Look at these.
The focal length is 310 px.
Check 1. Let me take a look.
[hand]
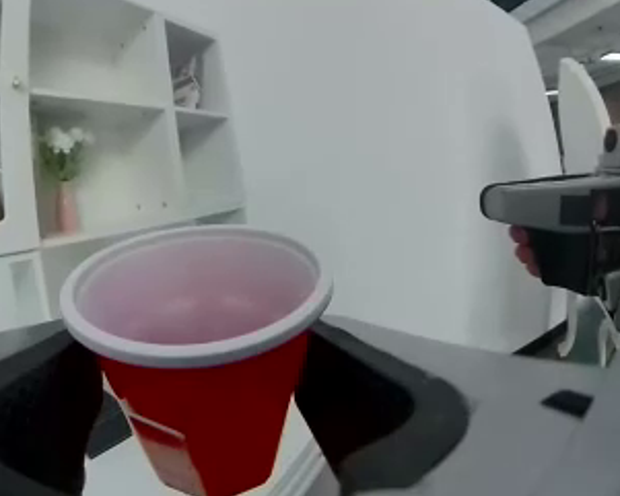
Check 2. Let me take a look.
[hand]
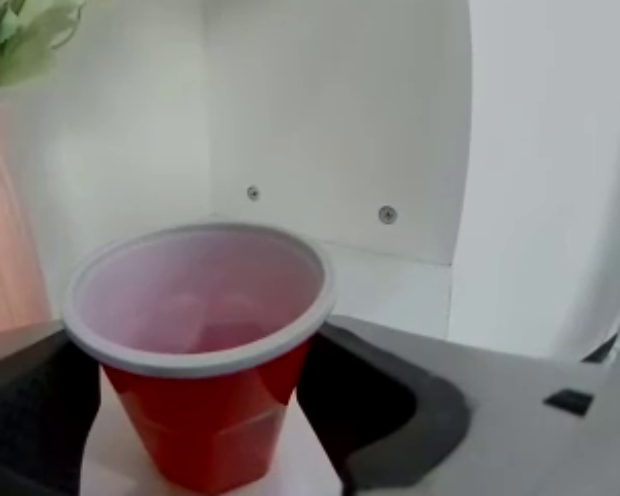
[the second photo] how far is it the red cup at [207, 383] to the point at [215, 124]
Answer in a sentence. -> A straight line from the red cup at [207, 383] to the point at [215, 124] would be 11.1 inches long.
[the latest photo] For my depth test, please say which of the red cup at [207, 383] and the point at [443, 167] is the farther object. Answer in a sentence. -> Measured from the camera, the farther of the red cup at [207, 383] and the point at [443, 167] is the point at [443, 167].
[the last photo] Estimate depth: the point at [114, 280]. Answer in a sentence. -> The point at [114, 280] lies at roughly 3.2 inches from the camera.
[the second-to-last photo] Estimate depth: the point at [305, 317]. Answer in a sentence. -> The range from the camera to the point at [305, 317] is 3.3 inches.
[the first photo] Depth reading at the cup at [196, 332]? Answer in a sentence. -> In camera coordinates, the cup at [196, 332] has a depth of 4.8 inches.
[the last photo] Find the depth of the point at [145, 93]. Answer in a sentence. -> Relative to the camera, the point at [145, 93] sits at a depth of 8.2 inches.
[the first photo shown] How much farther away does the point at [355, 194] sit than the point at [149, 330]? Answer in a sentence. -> Relative to the point at [149, 330], the point at [355, 194] is further back by 44.0 inches.
